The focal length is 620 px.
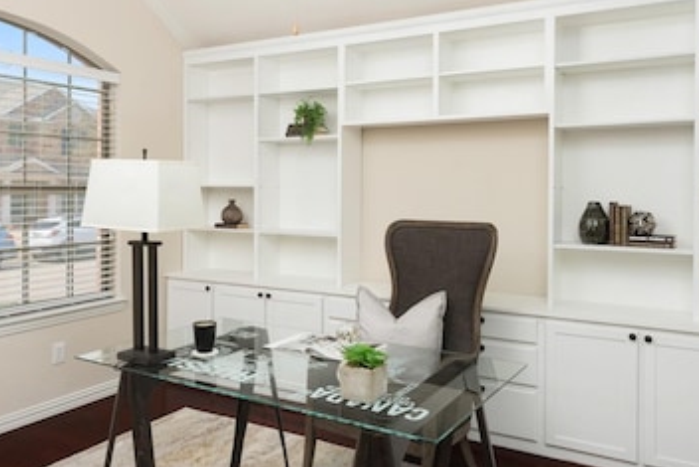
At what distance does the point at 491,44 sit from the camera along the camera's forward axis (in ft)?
12.5

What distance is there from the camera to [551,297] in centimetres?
342

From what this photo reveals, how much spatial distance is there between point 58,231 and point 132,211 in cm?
210

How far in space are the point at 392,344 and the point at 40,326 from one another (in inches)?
92.7

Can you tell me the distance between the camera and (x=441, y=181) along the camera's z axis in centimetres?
402

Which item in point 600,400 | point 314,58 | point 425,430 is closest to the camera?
point 425,430

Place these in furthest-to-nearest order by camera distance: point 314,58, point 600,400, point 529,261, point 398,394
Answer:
point 314,58 → point 529,261 → point 600,400 → point 398,394

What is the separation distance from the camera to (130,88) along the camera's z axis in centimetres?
431

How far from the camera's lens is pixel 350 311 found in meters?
3.89

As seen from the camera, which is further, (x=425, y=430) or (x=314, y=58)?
(x=314, y=58)

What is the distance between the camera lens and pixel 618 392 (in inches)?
121

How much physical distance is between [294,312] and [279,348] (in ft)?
4.97

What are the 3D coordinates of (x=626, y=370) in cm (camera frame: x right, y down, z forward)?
(136, 67, 306)

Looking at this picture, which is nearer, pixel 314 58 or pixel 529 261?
pixel 529 261

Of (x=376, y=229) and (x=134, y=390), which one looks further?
(x=376, y=229)

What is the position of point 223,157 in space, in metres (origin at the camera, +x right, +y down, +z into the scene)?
(-1.01, -0.60, 4.91)

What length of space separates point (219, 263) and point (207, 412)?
142 cm

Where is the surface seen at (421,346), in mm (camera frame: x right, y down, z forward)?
(319, 500, 2738)

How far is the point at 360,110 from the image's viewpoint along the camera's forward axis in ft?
13.9

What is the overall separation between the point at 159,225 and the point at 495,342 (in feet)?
6.58

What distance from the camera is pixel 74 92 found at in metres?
4.01

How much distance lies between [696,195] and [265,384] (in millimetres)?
2301

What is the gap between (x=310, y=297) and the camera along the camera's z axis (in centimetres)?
401
